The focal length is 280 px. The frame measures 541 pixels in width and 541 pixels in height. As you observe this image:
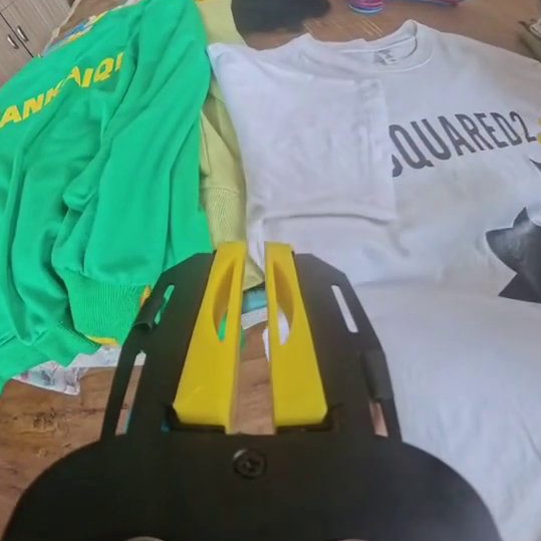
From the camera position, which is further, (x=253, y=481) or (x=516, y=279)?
(x=516, y=279)

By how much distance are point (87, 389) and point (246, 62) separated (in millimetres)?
1422

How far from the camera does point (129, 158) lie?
0.903 ft

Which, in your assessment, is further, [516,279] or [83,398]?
[83,398]

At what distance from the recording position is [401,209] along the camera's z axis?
33.8cm

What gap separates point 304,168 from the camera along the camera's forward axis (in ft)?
1.082

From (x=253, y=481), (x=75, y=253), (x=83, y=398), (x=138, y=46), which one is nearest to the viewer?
(x=253, y=481)

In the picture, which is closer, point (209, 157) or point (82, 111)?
point (209, 157)

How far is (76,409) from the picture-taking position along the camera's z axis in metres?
1.085

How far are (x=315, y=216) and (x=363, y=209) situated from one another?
2.60 inches

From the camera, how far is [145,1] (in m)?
0.413

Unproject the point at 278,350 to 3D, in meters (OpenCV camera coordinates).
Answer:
(0.002, 0.023, 0.079)

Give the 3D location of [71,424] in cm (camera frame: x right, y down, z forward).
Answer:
(-94.7, 77.1, 106.4)

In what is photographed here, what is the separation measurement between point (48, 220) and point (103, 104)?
0.203m

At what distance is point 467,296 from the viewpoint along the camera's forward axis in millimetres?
304

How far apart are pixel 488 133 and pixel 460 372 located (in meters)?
0.381

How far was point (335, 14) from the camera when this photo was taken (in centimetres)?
52.5

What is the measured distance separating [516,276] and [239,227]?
36.7 cm

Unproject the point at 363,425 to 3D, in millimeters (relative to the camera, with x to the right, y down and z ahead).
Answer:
(22, 37, 61)

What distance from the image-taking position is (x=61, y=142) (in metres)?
0.381

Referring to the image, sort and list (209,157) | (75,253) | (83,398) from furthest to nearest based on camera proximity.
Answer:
(83,398) > (209,157) > (75,253)

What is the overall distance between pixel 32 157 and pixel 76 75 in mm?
260

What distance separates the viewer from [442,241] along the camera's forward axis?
32.7 cm
